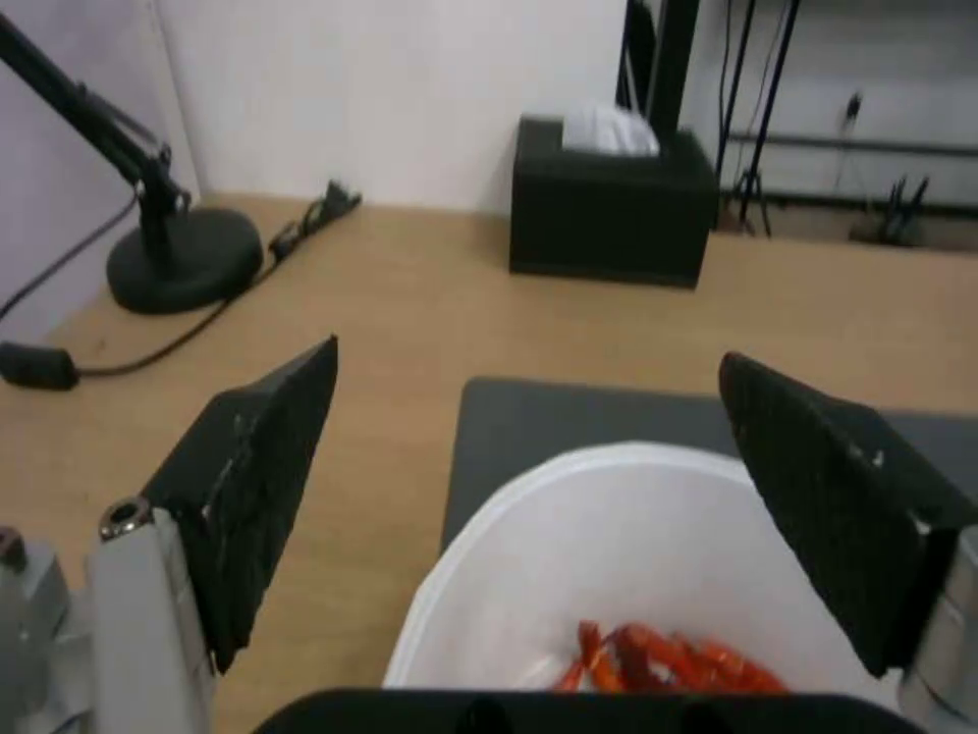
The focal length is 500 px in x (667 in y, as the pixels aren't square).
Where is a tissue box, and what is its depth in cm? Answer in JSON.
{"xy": [616, 217], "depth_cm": 49.8}
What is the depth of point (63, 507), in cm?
33.3
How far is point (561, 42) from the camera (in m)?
0.553
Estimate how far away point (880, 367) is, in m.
0.446
